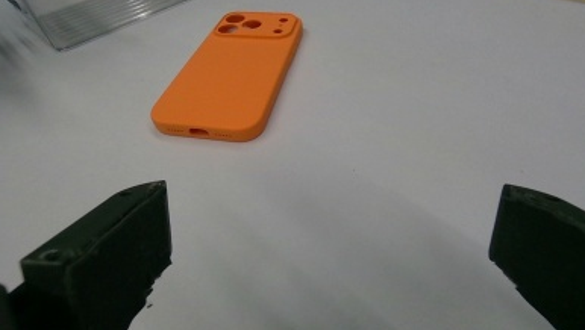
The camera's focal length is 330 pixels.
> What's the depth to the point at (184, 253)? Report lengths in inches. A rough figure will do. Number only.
6
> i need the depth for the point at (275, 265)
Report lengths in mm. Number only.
149
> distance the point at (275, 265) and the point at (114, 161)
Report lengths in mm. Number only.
123
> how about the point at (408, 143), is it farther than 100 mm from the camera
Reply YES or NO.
YES.
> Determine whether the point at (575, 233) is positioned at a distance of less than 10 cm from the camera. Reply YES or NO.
YES.
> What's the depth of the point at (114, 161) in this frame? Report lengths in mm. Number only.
201
